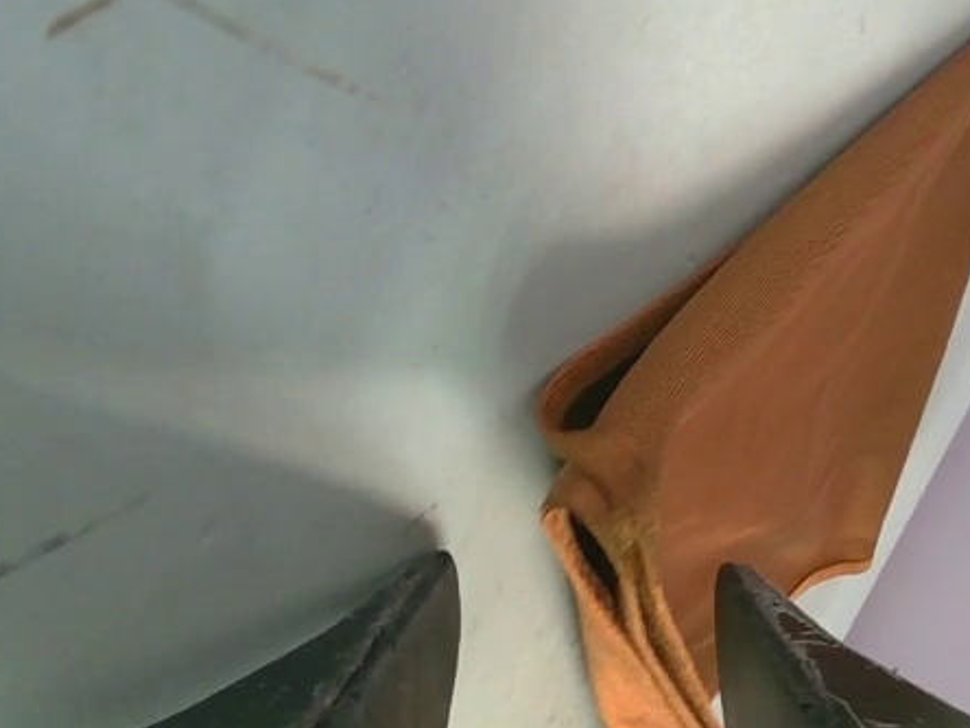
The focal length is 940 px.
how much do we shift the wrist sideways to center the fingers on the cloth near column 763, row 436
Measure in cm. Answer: Right by 4.6 cm
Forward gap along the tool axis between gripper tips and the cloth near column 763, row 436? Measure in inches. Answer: Around 3.0 in
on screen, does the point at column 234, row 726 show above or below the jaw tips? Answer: Below
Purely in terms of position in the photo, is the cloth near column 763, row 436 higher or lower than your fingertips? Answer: Higher
